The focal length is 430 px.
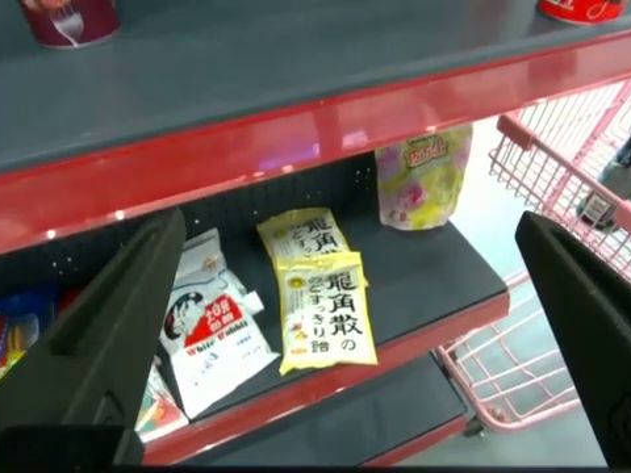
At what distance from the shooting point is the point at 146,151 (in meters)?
0.251

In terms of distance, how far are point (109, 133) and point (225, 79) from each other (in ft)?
0.267

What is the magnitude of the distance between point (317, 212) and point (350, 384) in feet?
0.980

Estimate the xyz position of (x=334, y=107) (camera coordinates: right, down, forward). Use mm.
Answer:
(12, -84, 281)

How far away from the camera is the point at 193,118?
25.6cm

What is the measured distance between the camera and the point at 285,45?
322 mm

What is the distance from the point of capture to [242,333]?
23.14 inches

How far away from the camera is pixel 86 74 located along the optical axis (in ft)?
0.996

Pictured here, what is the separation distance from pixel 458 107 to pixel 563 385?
3.468 ft

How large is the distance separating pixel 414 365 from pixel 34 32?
912mm

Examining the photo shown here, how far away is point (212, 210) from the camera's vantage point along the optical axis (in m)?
0.699

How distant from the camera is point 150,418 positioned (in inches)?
20.89

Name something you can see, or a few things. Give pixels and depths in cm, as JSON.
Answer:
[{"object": "pale bag", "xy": [420, 178], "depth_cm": 70.2}]

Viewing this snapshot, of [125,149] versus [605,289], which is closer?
[605,289]

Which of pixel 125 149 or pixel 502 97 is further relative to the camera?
pixel 502 97

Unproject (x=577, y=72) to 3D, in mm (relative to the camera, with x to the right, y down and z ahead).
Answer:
(211, -132, 345)

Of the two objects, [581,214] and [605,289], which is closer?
[605,289]

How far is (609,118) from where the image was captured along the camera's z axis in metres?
0.749
